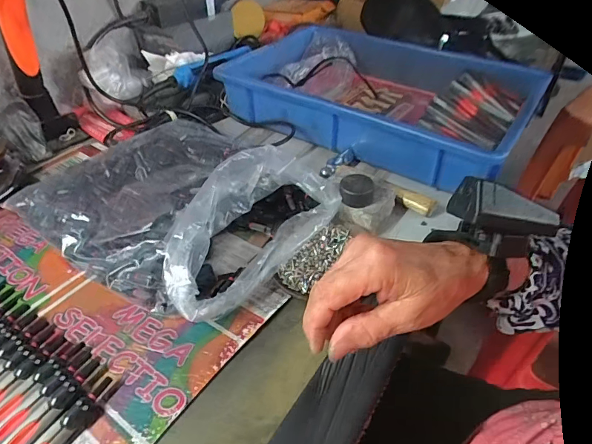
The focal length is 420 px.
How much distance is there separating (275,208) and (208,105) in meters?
0.280

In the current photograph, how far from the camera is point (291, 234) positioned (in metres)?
0.448

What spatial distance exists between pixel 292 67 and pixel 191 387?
0.589 meters

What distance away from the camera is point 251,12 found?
0.850 metres

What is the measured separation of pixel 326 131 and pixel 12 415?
0.463 meters

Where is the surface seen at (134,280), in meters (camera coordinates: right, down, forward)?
(-0.156, 0.056, 0.403)

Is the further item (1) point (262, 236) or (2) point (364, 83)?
(2) point (364, 83)

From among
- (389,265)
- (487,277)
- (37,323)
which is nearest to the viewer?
(389,265)

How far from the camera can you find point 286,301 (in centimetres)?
39.9

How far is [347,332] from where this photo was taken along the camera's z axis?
260 millimetres

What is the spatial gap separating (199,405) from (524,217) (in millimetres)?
273

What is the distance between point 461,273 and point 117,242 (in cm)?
33.2

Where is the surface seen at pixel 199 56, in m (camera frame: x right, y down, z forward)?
(-0.162, -0.278, 0.703)

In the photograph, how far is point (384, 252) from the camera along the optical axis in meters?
0.253

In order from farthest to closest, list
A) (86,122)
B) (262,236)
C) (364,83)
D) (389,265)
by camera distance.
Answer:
(364,83) → (86,122) → (262,236) → (389,265)

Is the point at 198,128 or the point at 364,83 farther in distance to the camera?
the point at 364,83

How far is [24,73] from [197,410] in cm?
51.2

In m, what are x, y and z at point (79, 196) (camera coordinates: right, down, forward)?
(-0.253, -0.030, 0.487)

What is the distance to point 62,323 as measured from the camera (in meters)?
0.385

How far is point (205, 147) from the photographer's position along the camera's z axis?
53.8 centimetres

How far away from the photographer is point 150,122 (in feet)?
2.118

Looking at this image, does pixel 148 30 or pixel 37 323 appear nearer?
pixel 37 323

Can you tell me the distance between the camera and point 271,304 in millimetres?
399
